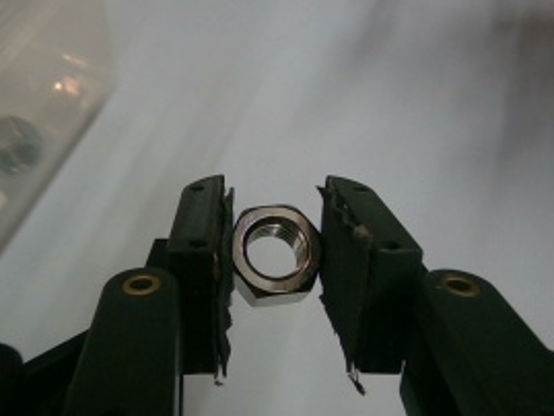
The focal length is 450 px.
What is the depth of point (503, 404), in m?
0.05
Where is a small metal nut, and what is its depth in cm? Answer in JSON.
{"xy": [277, 221], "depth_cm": 9.1}
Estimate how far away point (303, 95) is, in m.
0.23
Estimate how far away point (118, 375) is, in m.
0.05
